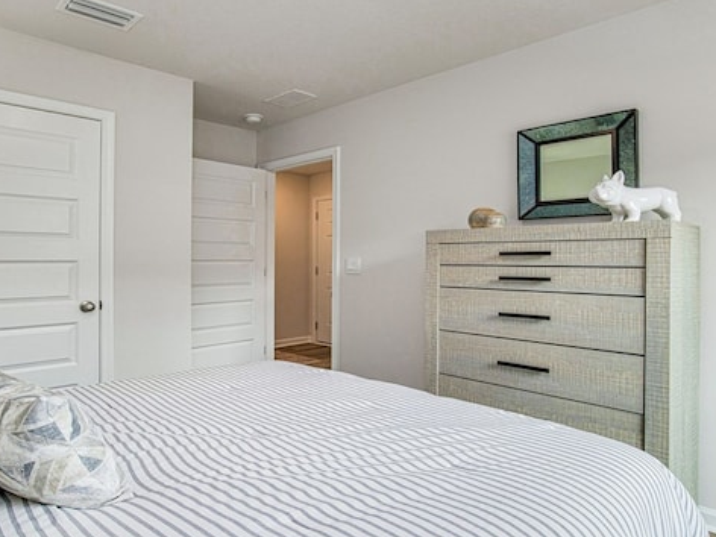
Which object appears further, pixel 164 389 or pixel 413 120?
pixel 413 120

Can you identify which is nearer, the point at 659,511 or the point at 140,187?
the point at 659,511

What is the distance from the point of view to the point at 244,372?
211cm

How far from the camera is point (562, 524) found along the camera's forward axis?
0.93 meters

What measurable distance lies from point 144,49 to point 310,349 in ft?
14.3

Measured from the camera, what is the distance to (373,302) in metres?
3.70

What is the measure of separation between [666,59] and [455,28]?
98cm

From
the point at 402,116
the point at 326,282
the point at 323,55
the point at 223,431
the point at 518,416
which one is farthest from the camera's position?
the point at 326,282

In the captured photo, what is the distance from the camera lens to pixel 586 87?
2.70 meters

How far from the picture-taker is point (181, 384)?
6.24ft

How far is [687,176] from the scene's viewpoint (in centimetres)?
240

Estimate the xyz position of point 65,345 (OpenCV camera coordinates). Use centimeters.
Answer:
(-167, 44, 287)

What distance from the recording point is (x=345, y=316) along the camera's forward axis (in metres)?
3.90

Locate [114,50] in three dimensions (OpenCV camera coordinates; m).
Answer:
(-1.40, -1.25, 2.90)

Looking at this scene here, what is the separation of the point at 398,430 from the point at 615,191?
1.46 m

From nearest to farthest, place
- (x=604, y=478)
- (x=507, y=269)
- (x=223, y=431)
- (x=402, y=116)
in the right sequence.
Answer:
(x=604, y=478)
(x=223, y=431)
(x=507, y=269)
(x=402, y=116)

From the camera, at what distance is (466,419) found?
1557 mm

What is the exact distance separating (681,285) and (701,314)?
39cm

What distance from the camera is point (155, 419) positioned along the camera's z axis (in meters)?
1.48

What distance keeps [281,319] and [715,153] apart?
526 cm

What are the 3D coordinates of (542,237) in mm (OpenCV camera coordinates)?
(808, -137, 2315)

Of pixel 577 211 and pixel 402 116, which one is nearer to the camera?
pixel 577 211

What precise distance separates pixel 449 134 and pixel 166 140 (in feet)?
5.96
